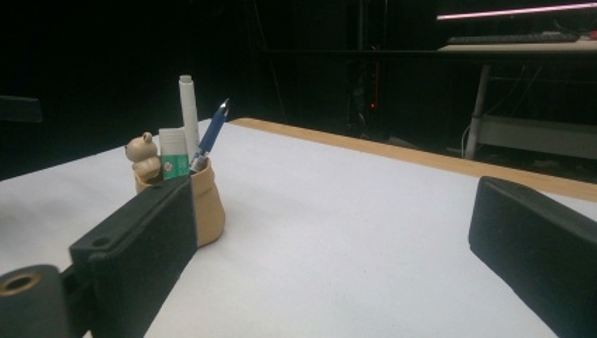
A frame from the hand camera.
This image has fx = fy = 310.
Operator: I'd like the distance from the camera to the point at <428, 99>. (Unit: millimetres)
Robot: 1800 millimetres
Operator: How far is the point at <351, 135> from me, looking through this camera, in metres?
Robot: 2.040 metres
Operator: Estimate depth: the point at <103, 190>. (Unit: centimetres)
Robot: 41.6 centimetres
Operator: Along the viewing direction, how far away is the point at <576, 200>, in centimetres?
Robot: 33.1 centimetres
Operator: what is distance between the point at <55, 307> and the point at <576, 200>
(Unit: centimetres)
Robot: 44.3 centimetres
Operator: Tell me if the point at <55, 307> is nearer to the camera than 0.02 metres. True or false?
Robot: False
